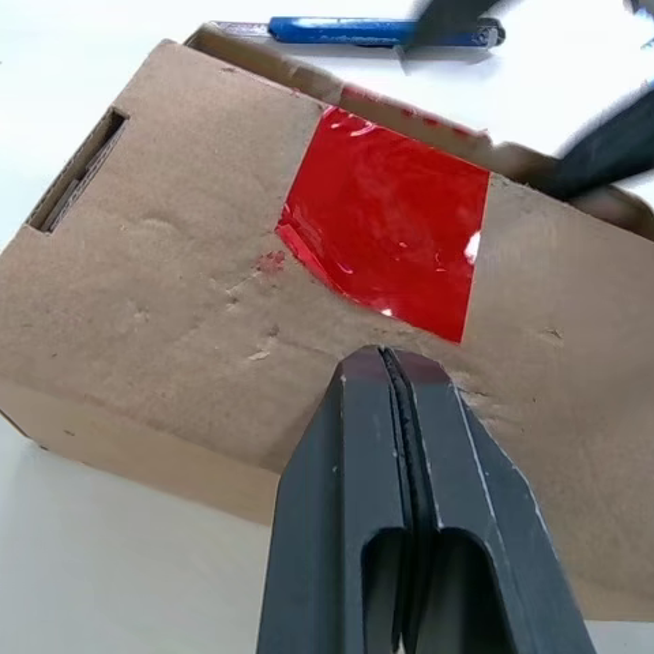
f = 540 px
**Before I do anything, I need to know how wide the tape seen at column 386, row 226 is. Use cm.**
The tape seen at column 386, row 226 is approximately 4.4 centimetres in width.

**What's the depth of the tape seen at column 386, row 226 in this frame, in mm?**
The distance from the camera to the tape seen at column 386, row 226 is 119 millimetres.

